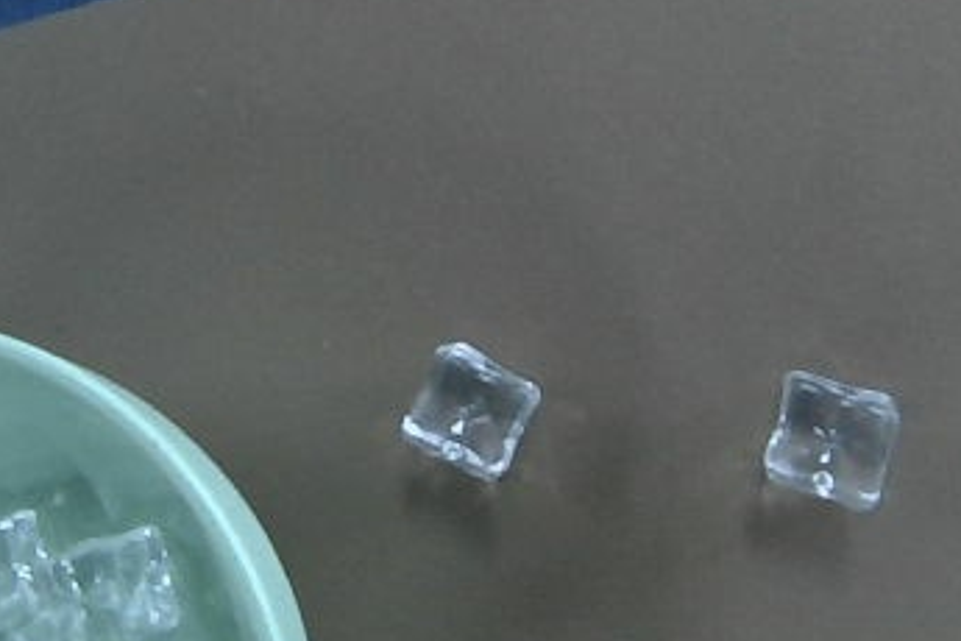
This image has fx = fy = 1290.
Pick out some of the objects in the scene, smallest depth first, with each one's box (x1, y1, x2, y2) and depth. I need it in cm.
clear plastic cube: [763, 371, 900, 513]; 22.0 cm
clear plastic cube: [401, 343, 540, 482]; 23.6 cm

